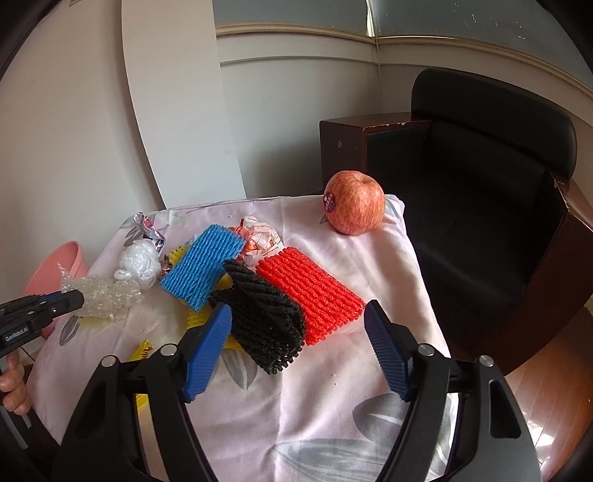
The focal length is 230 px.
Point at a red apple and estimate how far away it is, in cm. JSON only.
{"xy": [353, 196], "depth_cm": 25.4}
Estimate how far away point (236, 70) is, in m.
0.69
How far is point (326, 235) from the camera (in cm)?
29.2
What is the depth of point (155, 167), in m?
0.55
